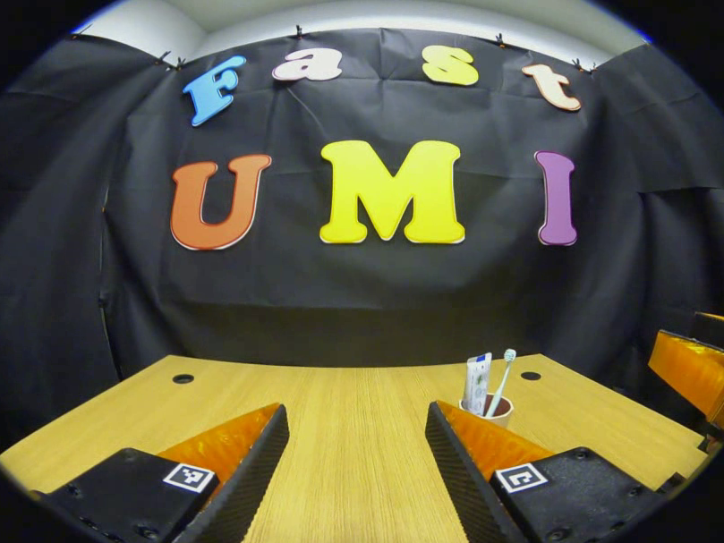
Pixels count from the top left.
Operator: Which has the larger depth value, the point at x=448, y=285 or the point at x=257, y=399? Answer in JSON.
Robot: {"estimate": "point at x=448, y=285"}
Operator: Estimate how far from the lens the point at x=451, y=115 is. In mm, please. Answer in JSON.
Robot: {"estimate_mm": 520}
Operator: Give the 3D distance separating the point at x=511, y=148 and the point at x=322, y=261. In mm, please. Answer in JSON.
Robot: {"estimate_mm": 508}
